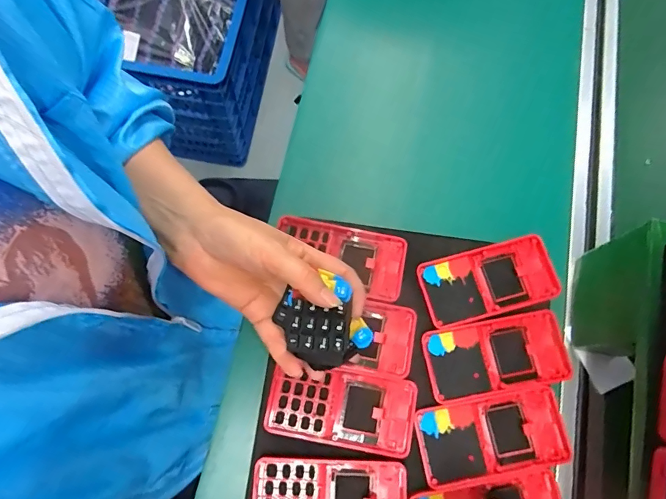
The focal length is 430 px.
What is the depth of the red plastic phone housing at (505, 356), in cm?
37.7
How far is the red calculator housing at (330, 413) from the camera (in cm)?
36.9
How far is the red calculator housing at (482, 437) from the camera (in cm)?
36.1
